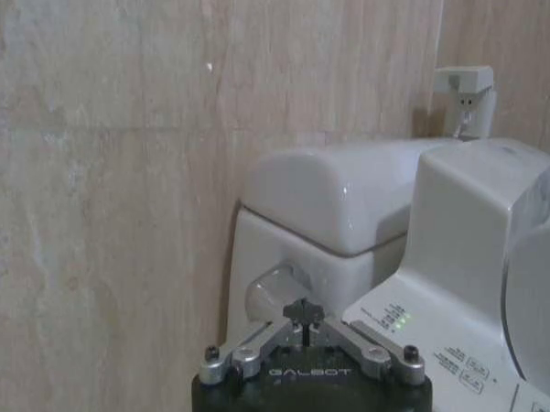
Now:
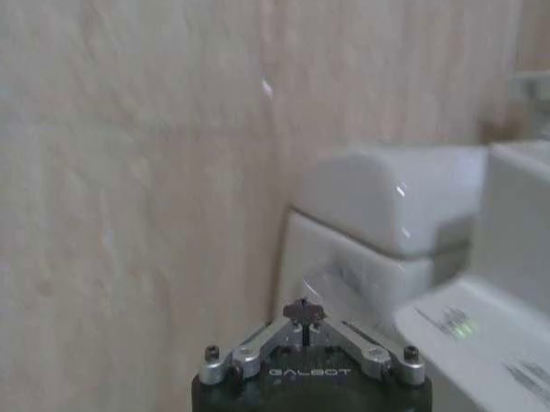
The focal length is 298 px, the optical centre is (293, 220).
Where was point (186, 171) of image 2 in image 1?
[126, 173]
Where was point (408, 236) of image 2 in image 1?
[353, 235]
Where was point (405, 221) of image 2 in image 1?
[350, 221]
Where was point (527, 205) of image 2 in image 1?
[451, 208]
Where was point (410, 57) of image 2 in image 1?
[351, 49]
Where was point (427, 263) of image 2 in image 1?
[369, 258]
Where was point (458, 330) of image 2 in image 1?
[395, 323]
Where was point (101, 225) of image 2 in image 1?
[27, 239]
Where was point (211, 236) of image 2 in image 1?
[158, 239]
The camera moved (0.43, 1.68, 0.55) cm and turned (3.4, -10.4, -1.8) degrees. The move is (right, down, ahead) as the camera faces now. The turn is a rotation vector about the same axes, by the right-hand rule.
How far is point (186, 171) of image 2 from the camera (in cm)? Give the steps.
Match in image 1: (126, 173)
Lens distortion: small, but non-square pixels can throw off triangulation
Depth ≈ 30.1 cm
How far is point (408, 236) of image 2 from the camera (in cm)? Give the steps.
Match in image 1: (353, 235)
Lens distortion: small
Corrected for the turn = (353, 235) rotated by (-3.4, 10.4, 1.8) degrees = (412, 257)
Parallax in y = 257 - 236 = 21 px
Pixels from centre = 257 - 220 = 37 px
Depth = (focal length * move down - pixels from centre * move ahead) / parallax = (298 * 1.68 - 37 * 0.55) / 21 = (500.64 - 20.35) / 21 = 480.29 / 21 = 22.9 cm
